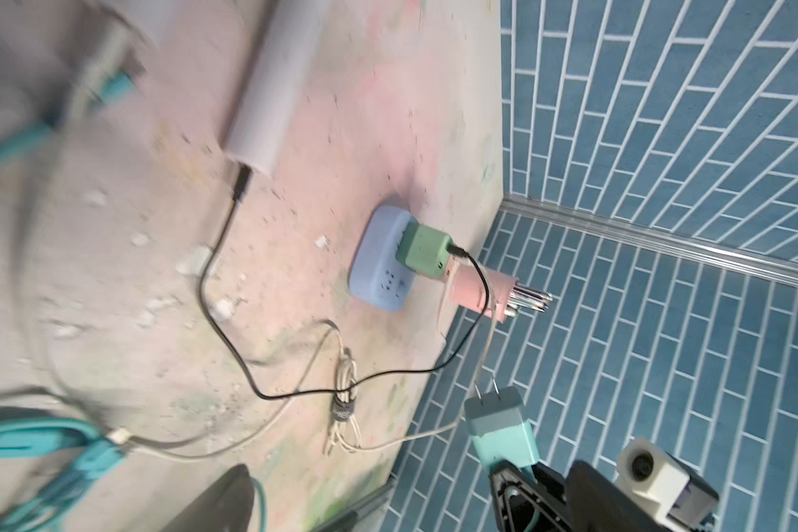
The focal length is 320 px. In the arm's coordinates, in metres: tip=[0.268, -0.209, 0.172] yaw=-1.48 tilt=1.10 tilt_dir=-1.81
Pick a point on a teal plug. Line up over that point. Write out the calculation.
Teal plug: at (496, 418)
Going straight down, the gripper lands at: (113, 284)
Gap right in the image ≈ 0.085 m
Gap up in the image ≈ -0.109 m
Image right, in the arm's axes = (cos(yaw), sin(yaw)) = (cos(-1.48), sin(-1.48)) = (0.091, -0.996)
Image up, in the arm's axes = (-sin(yaw), cos(yaw)) = (0.996, 0.091)
Move = gap right × image right + gap up × image up = 0.085 × (0.091, -0.996) + (-0.109) × (0.996, 0.091) = (-0.101, -0.095) m
New position = tip + move = (0.268, -0.209) + (-0.101, -0.095) = (0.167, -0.304) m
Length of the move = √((-0.101)² + (-0.095)²) = 0.139 m
Lined up to begin with (within 0.02 m)? 0.139 ≥ 0.02, so no
